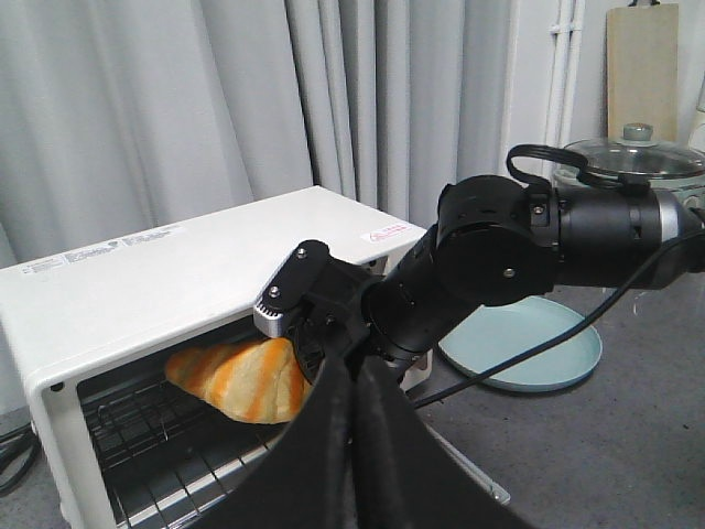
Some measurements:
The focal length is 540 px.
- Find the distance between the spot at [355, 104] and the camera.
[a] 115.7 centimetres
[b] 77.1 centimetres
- b
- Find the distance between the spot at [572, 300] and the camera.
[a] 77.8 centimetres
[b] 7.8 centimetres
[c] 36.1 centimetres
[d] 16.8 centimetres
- a
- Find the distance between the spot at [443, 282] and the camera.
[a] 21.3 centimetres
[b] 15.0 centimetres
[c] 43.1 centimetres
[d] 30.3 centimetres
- d
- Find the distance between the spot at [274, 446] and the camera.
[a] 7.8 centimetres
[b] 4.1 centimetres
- a
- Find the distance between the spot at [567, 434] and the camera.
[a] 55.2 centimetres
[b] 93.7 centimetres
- a
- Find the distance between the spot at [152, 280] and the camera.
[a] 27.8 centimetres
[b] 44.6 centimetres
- b
